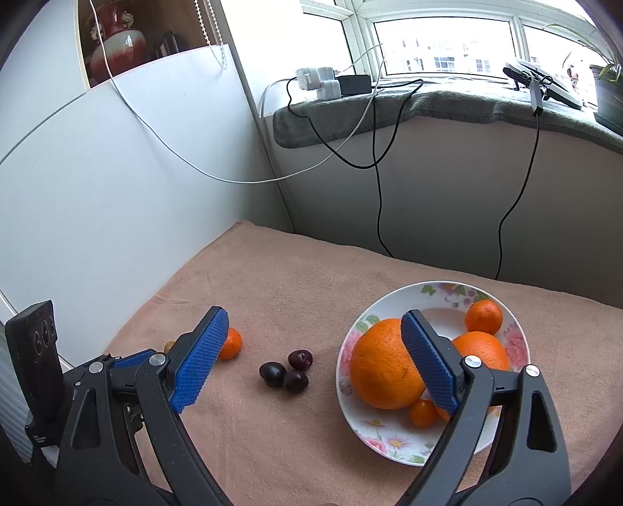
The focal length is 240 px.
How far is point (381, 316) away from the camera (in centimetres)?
22.3

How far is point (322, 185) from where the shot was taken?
495 millimetres

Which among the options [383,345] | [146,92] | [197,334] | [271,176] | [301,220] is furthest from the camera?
[301,220]

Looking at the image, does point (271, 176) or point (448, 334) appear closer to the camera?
point (448, 334)

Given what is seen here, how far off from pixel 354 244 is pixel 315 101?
1.056ft

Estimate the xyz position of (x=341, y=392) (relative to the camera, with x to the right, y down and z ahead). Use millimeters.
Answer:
(23, 119, 168)

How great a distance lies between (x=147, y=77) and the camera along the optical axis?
258 mm

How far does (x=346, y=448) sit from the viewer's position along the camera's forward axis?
0.150 metres

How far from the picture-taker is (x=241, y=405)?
0.201 metres

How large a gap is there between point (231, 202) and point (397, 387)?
0.458 m

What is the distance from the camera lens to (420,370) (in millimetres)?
84

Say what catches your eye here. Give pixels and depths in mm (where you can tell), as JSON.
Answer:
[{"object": "small mandarin", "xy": [483, 316], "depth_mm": 159}, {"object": "grey sill", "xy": [428, 104], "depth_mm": 269}, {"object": "floral plate", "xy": [393, 440], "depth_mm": 130}, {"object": "loose mandarin", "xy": [230, 343]}, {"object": "kumquat", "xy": [424, 412], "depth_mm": 137}]

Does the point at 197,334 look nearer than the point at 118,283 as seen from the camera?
Yes

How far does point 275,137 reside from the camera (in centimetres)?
46.6

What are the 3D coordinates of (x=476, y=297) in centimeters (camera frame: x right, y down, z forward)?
(16.4, 5.1, 19.7)

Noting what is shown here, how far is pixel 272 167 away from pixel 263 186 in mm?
51

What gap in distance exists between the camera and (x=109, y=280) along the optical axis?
0.955ft

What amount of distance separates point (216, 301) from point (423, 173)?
379 millimetres
